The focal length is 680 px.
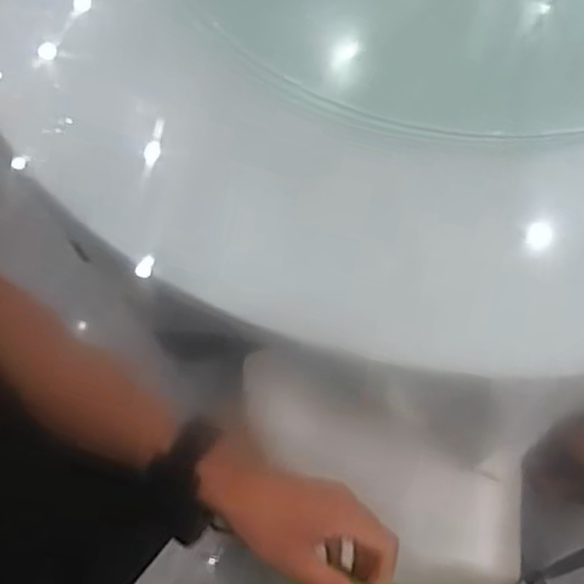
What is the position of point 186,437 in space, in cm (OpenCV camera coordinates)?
(-7.1, 10.1, 47.5)

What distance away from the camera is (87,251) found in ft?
2.91

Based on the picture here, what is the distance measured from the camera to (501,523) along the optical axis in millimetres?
924

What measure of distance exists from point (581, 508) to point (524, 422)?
27.3 centimetres

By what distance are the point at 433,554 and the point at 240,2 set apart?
100.3 cm

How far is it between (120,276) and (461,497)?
554 millimetres

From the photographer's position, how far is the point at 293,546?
48.0cm

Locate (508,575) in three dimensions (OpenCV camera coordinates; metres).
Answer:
(0.309, 0.408, 0.915)

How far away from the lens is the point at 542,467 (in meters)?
0.99

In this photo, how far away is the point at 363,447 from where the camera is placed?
96.8 cm

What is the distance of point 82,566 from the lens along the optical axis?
617mm

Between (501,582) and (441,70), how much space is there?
34.53 inches

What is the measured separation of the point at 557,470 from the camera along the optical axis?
38.68 inches

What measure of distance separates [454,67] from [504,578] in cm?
87.4

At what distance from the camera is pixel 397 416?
37.56 inches

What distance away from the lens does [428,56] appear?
1.23 m

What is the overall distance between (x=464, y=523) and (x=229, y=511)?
0.56 metres

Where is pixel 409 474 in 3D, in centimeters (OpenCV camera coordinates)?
(17.1, 26.8, 96.2)
